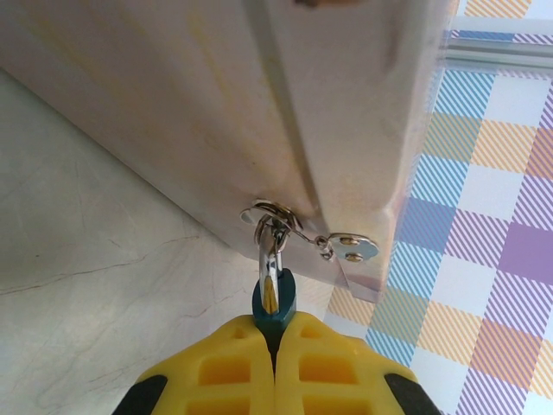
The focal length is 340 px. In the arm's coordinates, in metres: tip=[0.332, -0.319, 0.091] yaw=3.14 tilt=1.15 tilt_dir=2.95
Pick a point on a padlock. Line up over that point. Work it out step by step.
Padlock: at (275, 298)
Spot straight below the gripper: (90, 263)
Gap right in the picture ≈ 0.001 m
Gap up in the picture ≈ 0.016 m, ignoring height (the point only appears below the landing spot because of the viewpoint)
Picture right, in the arm's axes = (cos(yaw), sin(yaw)) = (cos(3.14), sin(3.14)) = (-1.000, 0.002)
Picture up, in the arm's axes = (-sin(yaw), cos(yaw)) = (-0.002, -1.000)
Move = gap right · picture right + gap up · picture up = 0.001 · (-1.000, 0.002) + 0.016 · (-0.002, -1.000) = (-0.001, -0.016) m
Target = tip + move = (0.332, -0.319) + (-0.001, -0.016) = (0.331, -0.335) m
Distance to move = √((-0.001)² + (-0.016)²) = 0.016 m
Lined up before the move (within 0.02 m)? 0.016 < 0.02, so yes
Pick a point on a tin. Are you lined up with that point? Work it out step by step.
Tin: at (173, 104)
Spot straight below the gripper: (90, 263)
Gap right in the picture ≈ 0.003 m
Gap up in the picture ≈ 0.061 m
Picture right, in the arm's axes = (cos(yaw), sin(yaw)) = (cos(3.14), sin(3.14)) = (-1.000, 0.002)
Picture up, in the arm's axes = (-sin(yaw), cos(yaw)) = (-0.002, -1.000)
Move = gap right · picture right + gap up · picture up = 0.003 · (-1.000, 0.002) + 0.061 · (-0.002, -1.000) = (-0.003, -0.061) m
Target = tip + move = (0.332, -0.319) + (-0.003, -0.061) = (0.329, -0.380) m
Distance to move = √((-0.003)² + (-0.061)²) = 0.061 m
Lined up (within 0.02 m)? 0.061 ≥ 0.02, so no
